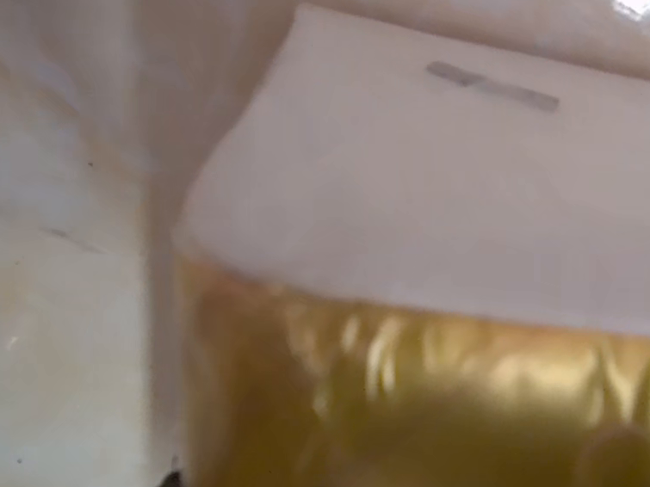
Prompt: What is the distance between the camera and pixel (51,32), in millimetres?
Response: 120 millimetres

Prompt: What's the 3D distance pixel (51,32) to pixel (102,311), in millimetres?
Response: 62 millimetres

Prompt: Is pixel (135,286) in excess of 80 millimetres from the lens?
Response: yes

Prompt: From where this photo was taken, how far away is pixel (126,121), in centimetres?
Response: 12.8 centimetres

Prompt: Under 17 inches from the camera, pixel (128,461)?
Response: yes

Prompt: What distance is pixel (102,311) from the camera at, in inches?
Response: 6.1 inches

